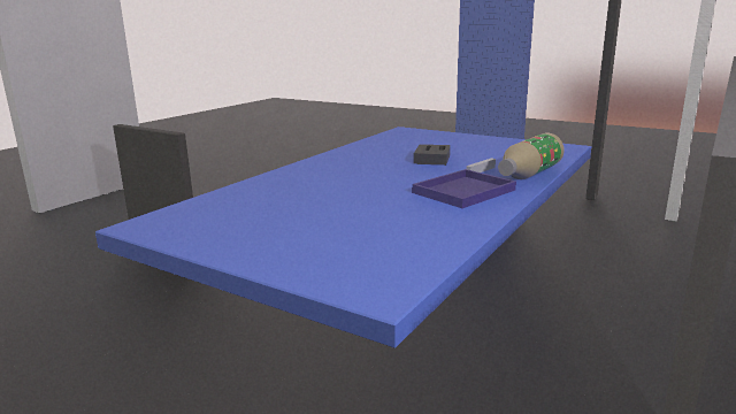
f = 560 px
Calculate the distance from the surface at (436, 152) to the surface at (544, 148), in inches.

8.7 inches

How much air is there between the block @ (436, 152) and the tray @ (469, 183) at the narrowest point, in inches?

3.7 inches

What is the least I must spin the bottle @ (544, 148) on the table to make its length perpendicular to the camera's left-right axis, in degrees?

41°

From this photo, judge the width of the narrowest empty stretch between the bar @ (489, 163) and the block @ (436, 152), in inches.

2.9 inches

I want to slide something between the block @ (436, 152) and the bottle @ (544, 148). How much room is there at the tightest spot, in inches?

5.1 inches

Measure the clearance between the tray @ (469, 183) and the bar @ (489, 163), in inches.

0.5 inches

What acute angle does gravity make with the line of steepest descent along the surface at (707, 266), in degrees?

0°

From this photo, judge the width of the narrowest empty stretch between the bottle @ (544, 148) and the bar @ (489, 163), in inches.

1.7 inches

